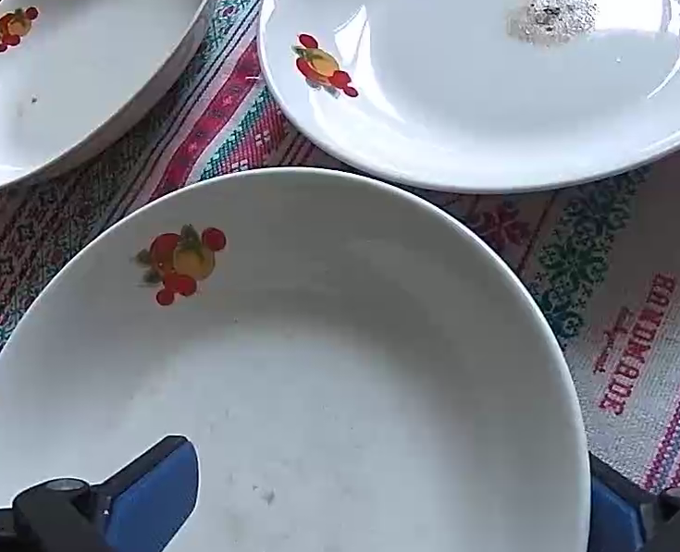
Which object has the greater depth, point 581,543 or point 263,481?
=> point 263,481
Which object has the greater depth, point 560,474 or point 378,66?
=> point 378,66
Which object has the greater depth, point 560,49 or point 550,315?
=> point 560,49
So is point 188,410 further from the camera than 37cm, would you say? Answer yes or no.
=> no
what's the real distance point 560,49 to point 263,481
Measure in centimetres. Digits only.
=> 16.4
